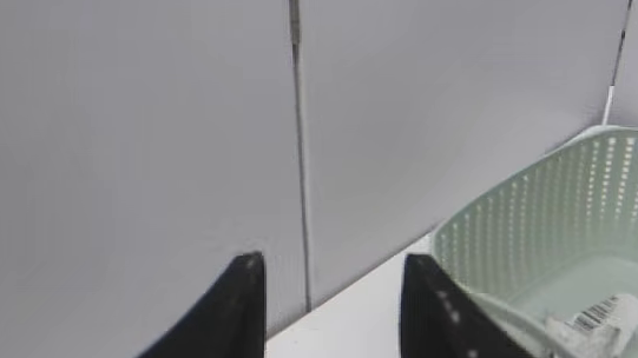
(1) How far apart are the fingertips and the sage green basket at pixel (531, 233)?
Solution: 29 cm
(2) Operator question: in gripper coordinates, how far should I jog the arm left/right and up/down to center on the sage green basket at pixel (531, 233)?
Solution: 13 cm right, 12 cm down
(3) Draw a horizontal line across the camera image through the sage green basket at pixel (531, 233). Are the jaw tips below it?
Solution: yes
